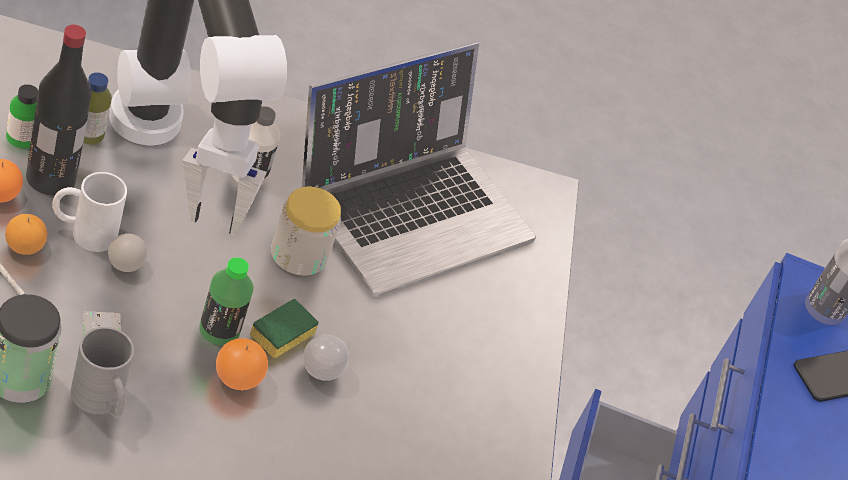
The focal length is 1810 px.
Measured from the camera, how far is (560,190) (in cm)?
304.3

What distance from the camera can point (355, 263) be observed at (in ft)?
9.168

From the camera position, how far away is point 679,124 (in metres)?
4.288

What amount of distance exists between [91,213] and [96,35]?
141.6 centimetres

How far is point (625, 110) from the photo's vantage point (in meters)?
4.270

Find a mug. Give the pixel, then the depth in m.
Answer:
[102,371], 2.427 m

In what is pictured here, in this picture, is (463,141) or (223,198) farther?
(463,141)

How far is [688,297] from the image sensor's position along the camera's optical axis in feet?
12.831

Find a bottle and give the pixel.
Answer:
(98,109)

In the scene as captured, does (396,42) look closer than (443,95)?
No

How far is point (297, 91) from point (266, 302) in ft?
4.504

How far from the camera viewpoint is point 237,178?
2855mm

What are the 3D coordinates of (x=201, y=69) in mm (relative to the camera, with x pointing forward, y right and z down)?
(2454, -301, -231)

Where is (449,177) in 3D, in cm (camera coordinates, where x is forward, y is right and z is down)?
(297.5, 4.2, -10.3)

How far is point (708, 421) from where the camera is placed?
299.1 cm

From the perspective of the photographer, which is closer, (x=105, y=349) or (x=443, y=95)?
(x=105, y=349)

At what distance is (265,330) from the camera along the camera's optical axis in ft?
8.654

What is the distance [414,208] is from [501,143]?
120.1 cm

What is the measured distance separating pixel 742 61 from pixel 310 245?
2.096 metres
